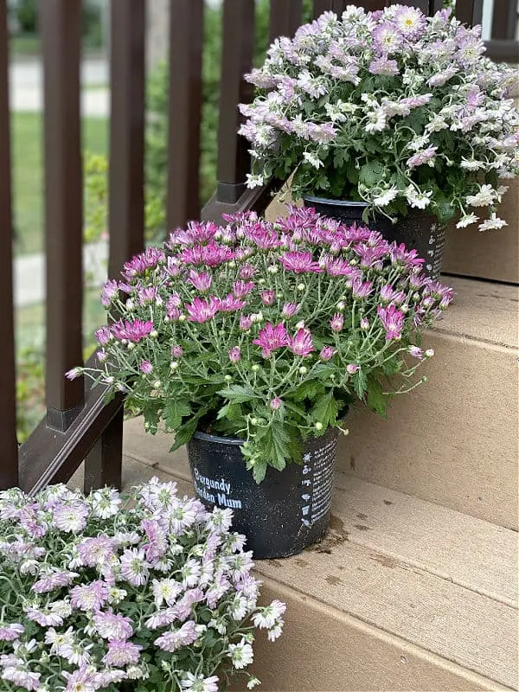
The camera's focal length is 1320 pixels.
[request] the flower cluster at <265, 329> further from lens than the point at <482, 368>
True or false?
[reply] False
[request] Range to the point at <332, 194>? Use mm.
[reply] The camera is 1878 millimeters from the point at <332, 194>.
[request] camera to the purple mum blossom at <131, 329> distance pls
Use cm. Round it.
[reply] It's roughly 165 centimeters from the lens.
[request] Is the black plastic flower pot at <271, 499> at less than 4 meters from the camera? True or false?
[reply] True
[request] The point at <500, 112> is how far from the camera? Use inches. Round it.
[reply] 71 inches.
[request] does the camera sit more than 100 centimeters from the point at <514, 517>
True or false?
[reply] True
